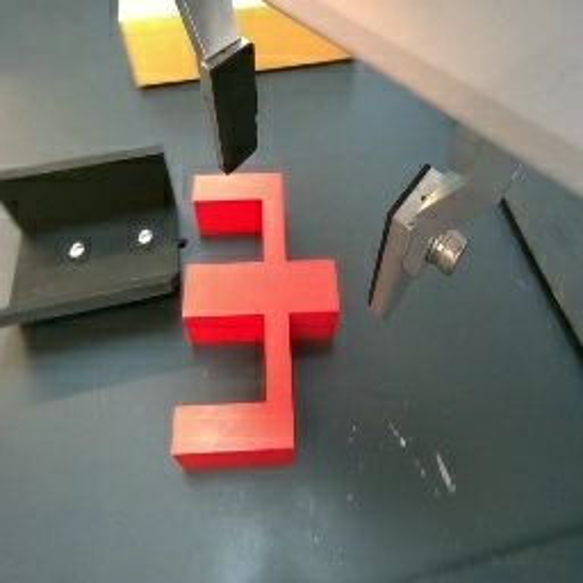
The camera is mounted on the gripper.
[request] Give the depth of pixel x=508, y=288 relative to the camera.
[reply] It's roughly 0.272m from the lens.
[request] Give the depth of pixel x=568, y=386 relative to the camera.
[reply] It's roughly 0.242m from the lens.
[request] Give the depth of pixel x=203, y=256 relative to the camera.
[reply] It's roughly 0.278m from the lens.
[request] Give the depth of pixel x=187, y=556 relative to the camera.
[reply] It's roughly 0.197m from the lens.
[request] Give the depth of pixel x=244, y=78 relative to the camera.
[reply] It's roughly 0.156m from the lens.
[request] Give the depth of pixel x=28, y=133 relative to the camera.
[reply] It's roughly 0.328m from the lens.
